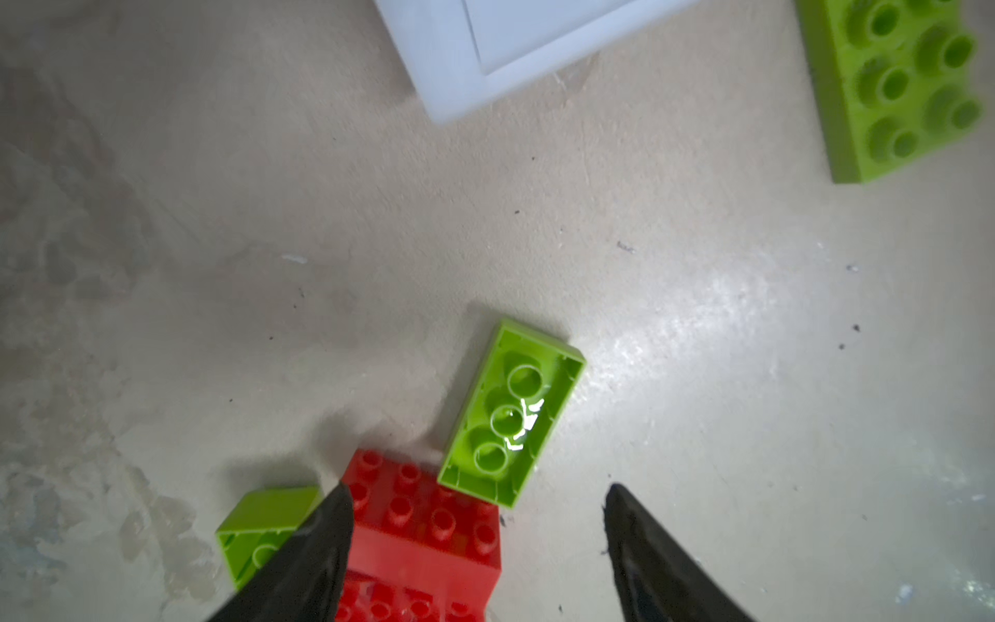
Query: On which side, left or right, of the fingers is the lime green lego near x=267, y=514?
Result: Confirmed: left.
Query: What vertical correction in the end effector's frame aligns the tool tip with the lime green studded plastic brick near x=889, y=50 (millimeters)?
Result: Move 102 mm up.
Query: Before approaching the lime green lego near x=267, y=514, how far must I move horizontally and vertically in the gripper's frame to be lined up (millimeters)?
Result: It's 80 mm left and 42 mm down in the gripper's frame.
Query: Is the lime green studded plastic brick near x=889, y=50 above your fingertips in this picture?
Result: Yes.
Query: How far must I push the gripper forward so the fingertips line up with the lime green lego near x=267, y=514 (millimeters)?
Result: Approx. 25 mm.
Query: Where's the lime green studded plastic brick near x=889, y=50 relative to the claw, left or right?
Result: I'm going with right.
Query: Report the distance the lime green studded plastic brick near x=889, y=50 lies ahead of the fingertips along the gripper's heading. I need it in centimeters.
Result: Around 5.4 cm to go.
